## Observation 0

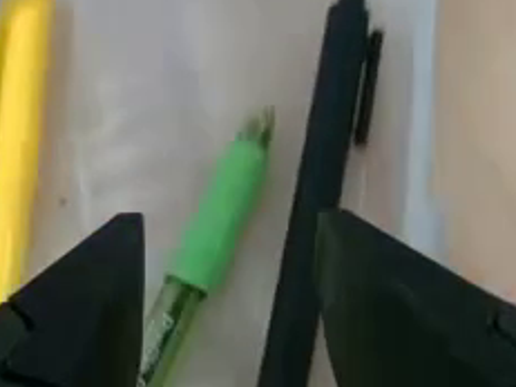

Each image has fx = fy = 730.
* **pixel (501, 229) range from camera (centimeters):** 16.4
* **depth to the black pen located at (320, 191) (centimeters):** 16.2
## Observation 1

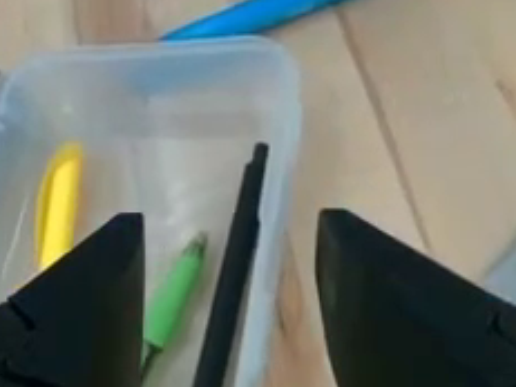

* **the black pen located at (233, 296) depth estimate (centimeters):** 26.1
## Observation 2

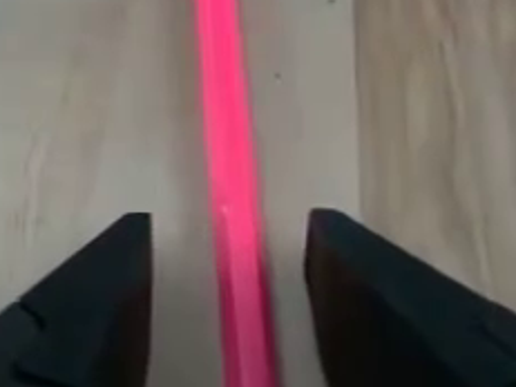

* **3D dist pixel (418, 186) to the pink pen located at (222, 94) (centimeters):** 3.6
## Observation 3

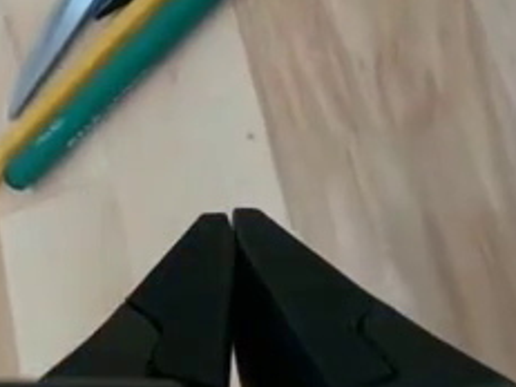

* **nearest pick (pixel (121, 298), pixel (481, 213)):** pixel (481, 213)
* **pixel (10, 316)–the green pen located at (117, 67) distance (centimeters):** 7.5
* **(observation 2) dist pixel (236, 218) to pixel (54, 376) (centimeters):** 5.7
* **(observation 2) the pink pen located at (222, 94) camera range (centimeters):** 12.5
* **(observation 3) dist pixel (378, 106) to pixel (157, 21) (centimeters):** 5.5
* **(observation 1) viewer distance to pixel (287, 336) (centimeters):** 26.0
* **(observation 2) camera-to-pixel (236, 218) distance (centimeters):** 11.4
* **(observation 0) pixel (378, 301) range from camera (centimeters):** 8.5
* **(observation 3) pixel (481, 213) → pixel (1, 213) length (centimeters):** 12.6
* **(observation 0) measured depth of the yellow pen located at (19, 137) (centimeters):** 17.5
